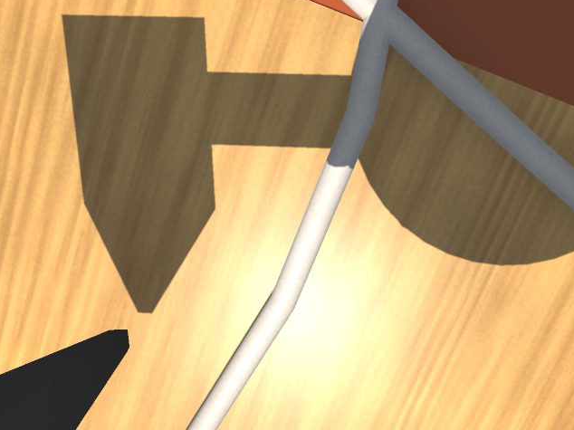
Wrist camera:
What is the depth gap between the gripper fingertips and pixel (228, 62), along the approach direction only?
0.4 inches.
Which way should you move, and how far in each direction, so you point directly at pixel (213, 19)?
1.3 inches left and 2.7 inches up.
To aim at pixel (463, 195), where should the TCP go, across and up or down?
0.9 inches right and 1.3 inches up.
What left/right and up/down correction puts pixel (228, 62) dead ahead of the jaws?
1.2 inches left and 2.4 inches up.
